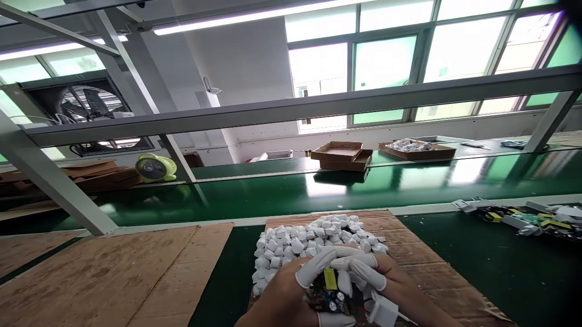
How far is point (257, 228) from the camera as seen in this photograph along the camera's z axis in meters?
0.43

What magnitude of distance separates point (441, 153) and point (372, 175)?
1776 millimetres

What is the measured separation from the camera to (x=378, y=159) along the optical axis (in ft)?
3.46

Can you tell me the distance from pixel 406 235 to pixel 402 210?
0.11 m

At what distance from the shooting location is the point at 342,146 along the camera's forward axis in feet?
3.66

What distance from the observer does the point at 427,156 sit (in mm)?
842

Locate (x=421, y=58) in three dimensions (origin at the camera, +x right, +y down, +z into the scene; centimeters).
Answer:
(161.4, -167.6, 171.8)

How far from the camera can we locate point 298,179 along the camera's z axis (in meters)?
2.53

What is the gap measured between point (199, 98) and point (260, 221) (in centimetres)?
49.4

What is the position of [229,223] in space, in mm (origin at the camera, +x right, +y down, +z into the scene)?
(-195, 268, 468)

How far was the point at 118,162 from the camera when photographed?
4.538 ft

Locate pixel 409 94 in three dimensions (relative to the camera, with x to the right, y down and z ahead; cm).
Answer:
(30.0, -22.3, 35.2)

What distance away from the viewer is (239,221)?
0.47m

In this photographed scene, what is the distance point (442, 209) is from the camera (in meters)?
0.44

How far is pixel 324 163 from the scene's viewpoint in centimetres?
87.6
